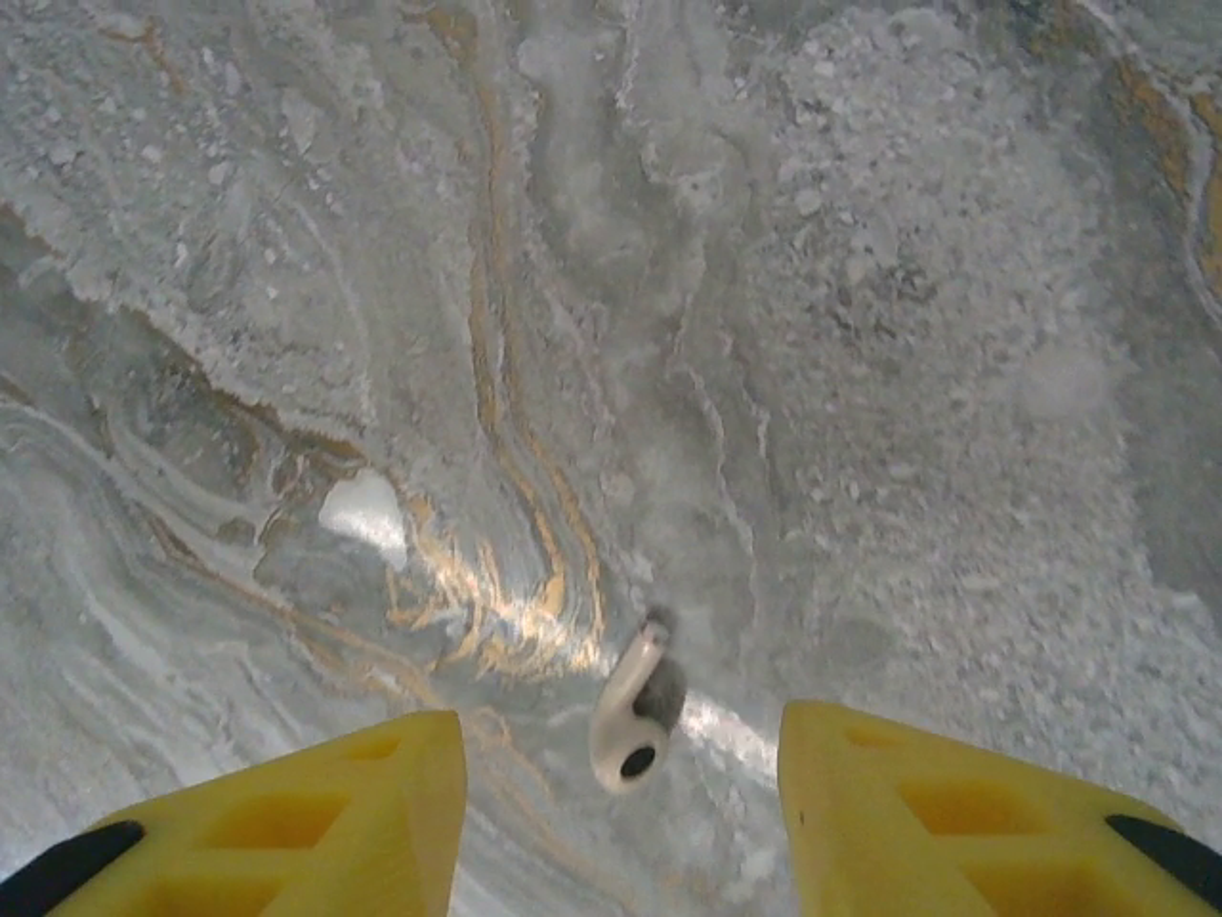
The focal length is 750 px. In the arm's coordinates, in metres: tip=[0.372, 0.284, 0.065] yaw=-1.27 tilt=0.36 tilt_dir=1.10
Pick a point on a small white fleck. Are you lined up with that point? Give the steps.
Small white fleck: at (365, 512)
Going straight down, the gripper lands at: (687, 602)
Offset right in the picture ≈ -0.067 m
Offset up in the picture ≈ 0.014 m
Picture right, in the arm's axes = (cos(yaw), sin(yaw)) = (cos(-1.27), sin(-1.27)) = (0.296, -0.955)
Picture up, in the arm's axes = (-sin(yaw), cos(yaw)) = (0.955, 0.296)
Move = offset right * picture right + offset up * picture up = -0.067 * (0.296, -0.955) + 0.014 * (0.955, 0.296) = (-0.006, 0.068) m
New position = tip + move = (0.372, 0.284) + (-0.006, 0.068) = (0.366, 0.352) m
Distance to move = sqrt((-0.006)^2 + 0.068^2) = 0.068 m
Lined up (within 0.02 m)? 0.068 >= 0.02, so no
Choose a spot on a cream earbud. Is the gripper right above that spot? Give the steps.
Cream earbud: at (631, 713)
Going straight down, the gripper lands at: (687, 602)
Offset right in the picture ≈ -0.012 m
Offset up in the picture ≈ -0.025 m
Picture right, in the arm's axes = (cos(yaw), sin(yaw)) = (cos(-1.27), sin(-1.27)) = (0.296, -0.955)
Picture up, in the arm's axes = (-sin(yaw), cos(yaw)) = (0.955, 0.296)
Move = offset right * picture right + offset up * picture up = -0.012 * (0.296, -0.955) + (-0.025) * (0.955, 0.296) = (-0.027, 0.004) m
New position = tip + move = (0.372, 0.284) + (-0.027, 0.004) = (0.345, 0.288) m
Distance to move = sqrt((-0.027)^2 + 0.004^2) = 0.027 m
Lined up (within 0.02 m)? 0.027 >= 0.02, so no
